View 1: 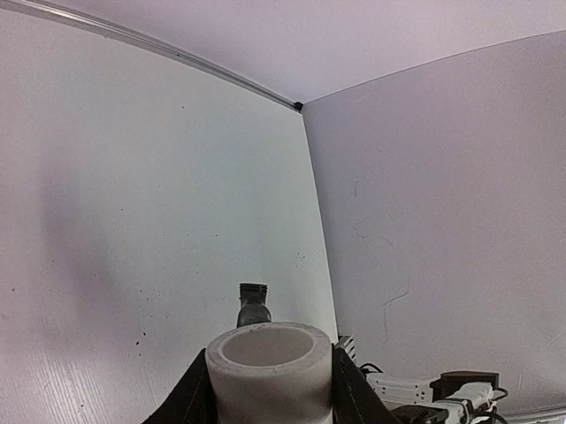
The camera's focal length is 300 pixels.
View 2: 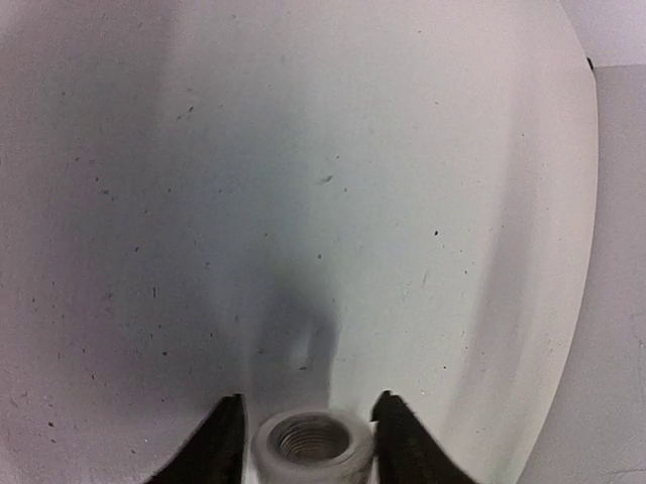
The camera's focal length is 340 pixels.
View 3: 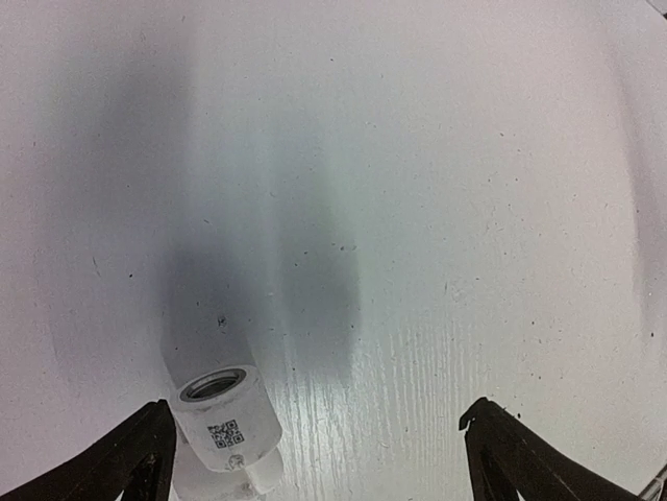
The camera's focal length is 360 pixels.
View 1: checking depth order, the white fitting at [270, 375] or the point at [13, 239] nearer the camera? the white fitting at [270, 375]
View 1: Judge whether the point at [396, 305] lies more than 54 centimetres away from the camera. yes
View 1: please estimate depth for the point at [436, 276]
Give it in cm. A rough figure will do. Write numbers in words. seventy-one centimetres
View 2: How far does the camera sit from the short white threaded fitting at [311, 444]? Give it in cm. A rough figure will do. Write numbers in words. ten centimetres
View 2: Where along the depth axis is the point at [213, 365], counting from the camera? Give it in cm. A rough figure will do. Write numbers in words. nine centimetres
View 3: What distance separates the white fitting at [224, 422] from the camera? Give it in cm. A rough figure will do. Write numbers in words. eleven centimetres
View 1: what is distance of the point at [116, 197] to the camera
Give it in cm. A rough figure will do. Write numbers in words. thirty-seven centimetres
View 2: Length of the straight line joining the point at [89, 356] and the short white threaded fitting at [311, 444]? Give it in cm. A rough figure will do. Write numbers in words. seven centimetres
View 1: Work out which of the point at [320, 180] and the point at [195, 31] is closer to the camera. the point at [195, 31]
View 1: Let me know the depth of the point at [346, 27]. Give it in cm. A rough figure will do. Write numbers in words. fifty-five centimetres
